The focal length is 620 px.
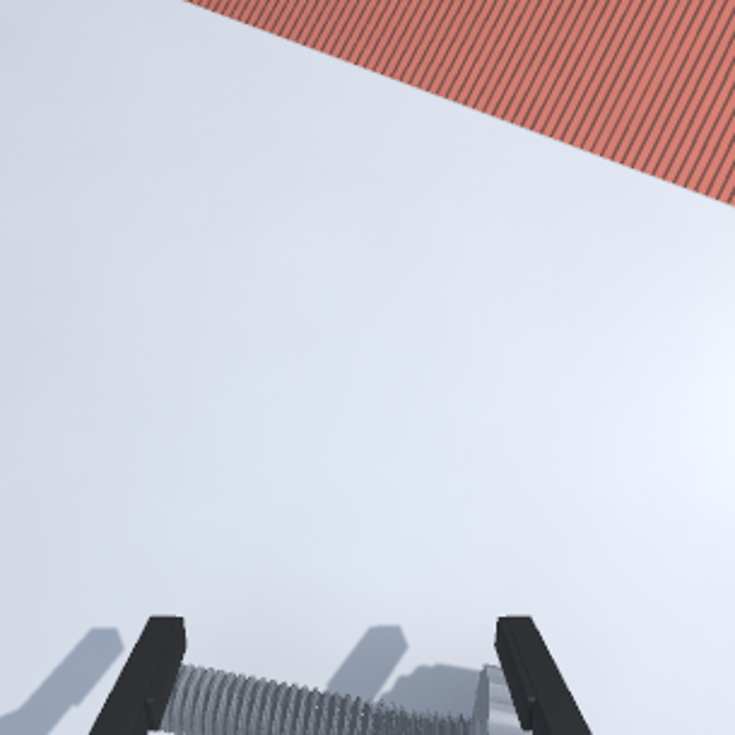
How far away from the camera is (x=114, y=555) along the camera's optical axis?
20.5 cm

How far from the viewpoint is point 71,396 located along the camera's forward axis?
0.222 m

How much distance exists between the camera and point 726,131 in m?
0.920

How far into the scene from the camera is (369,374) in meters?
0.213

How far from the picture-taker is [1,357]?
0.229 meters

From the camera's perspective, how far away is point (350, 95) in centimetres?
24.1

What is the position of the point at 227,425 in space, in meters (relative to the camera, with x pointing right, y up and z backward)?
(-0.050, -0.022, -0.214)

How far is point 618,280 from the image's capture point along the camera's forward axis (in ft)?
0.700

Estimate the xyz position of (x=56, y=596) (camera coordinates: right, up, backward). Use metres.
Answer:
(-0.109, -0.081, -0.203)

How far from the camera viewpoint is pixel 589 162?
0.739 ft

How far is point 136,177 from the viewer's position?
9.53 inches

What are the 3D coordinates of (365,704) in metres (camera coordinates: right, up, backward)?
(-0.001, -0.096, -0.165)
